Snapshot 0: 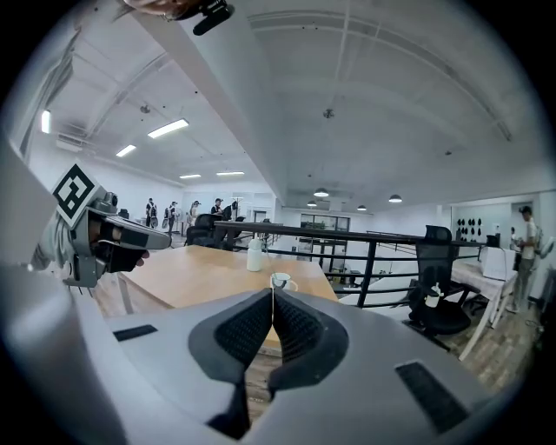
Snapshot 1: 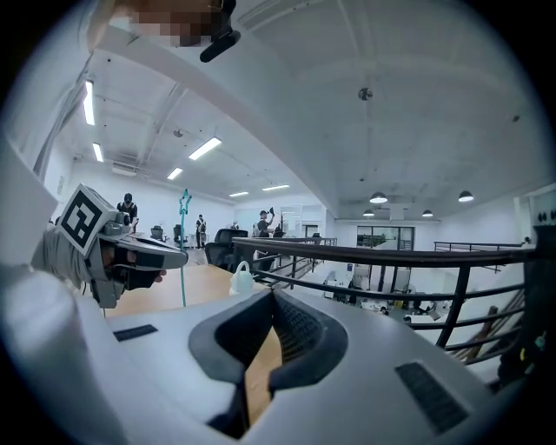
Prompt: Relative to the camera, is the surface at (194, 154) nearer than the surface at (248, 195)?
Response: Yes.

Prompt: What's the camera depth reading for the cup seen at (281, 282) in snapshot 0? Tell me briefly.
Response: 0.4 m, roughly.

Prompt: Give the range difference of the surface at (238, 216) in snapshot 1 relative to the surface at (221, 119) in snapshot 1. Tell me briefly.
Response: 3.7 m.

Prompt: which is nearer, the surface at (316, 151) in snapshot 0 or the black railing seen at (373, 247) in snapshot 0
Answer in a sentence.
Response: I'd say the black railing seen at (373, 247) in snapshot 0.

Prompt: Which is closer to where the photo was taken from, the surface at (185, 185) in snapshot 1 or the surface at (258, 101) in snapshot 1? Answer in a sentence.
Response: The surface at (258, 101) in snapshot 1 is closest.

